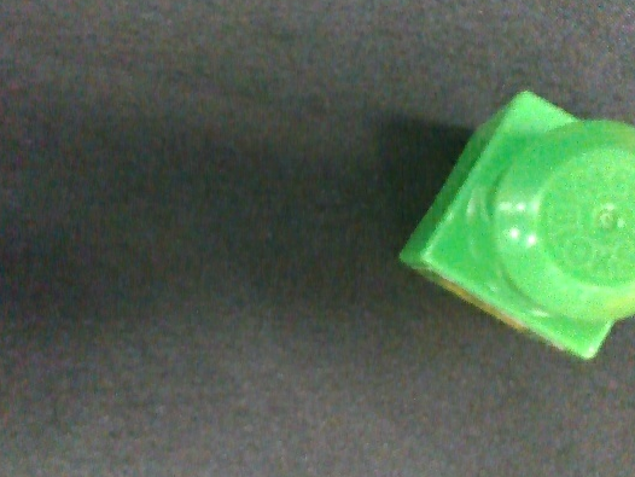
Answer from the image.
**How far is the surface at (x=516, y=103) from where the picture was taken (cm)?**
11.4cm

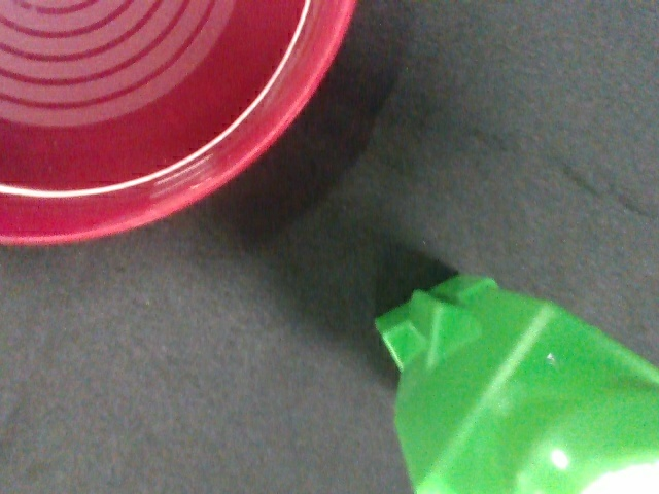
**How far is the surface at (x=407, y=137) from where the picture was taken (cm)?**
19.0cm

